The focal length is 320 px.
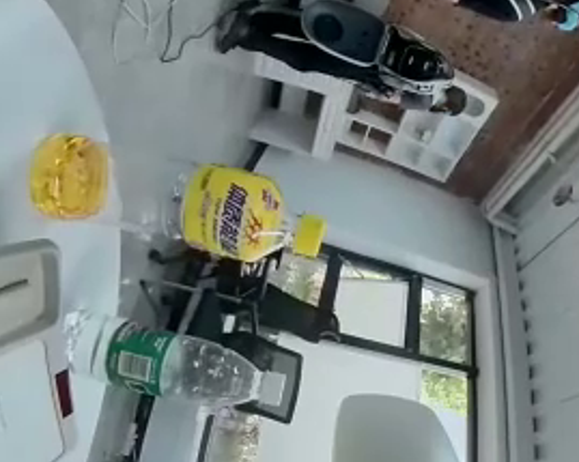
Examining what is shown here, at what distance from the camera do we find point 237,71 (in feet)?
7.816

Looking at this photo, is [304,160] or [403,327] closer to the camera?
[403,327]

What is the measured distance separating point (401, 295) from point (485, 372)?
1.112 m

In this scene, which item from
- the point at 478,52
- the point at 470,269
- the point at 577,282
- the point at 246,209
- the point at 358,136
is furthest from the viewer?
the point at 358,136

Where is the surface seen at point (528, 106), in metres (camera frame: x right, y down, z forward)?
(2.085, -1.356, 2.586)

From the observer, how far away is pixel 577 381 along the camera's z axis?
57.96 inches

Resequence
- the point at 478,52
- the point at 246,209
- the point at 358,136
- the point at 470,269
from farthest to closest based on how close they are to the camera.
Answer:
the point at 358,136
the point at 470,269
the point at 478,52
the point at 246,209

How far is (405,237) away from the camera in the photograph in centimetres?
299.6

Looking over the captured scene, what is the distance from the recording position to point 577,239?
2052mm

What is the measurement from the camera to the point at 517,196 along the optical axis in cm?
331.1

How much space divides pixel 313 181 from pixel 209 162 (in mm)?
1136

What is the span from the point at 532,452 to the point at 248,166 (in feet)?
11.771

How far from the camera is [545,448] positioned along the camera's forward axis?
146.9 cm

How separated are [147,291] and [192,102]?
1.063 metres

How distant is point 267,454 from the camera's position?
196.4 cm

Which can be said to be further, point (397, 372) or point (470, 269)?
point (470, 269)

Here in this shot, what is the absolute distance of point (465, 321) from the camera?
111.01 inches

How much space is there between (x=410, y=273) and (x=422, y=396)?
4.060 feet

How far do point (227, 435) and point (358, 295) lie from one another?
5.425ft

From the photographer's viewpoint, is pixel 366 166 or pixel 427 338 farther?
pixel 366 166

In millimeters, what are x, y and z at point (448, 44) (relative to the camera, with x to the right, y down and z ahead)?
(1200, -1696, 2556)

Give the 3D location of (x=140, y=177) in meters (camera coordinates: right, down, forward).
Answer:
(-0.108, -0.042, 0.252)

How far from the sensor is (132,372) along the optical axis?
27.9 centimetres
